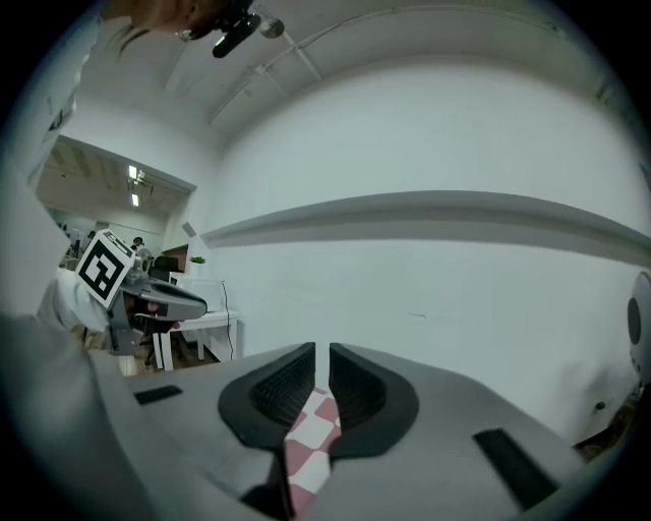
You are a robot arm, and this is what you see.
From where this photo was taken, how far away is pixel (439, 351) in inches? About 20.6 in.
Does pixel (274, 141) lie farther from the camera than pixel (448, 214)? Yes.
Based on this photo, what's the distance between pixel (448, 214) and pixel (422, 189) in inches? About 8.2 in.
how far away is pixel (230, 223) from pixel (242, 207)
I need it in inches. About 7.7 in.
